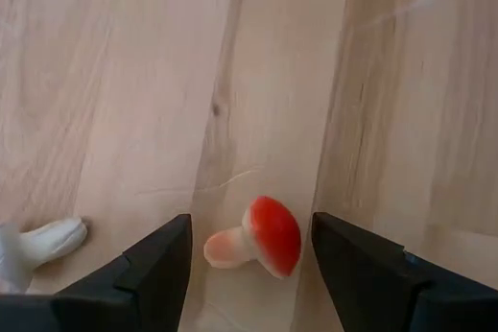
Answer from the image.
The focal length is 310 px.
<question>Out of the white mushroom seen at (20, 251) and the red-capped toy mushroom seen at (259, 238), which is closer to the end effector?
Options: the red-capped toy mushroom | the white mushroom</question>
<answer>the red-capped toy mushroom</answer>
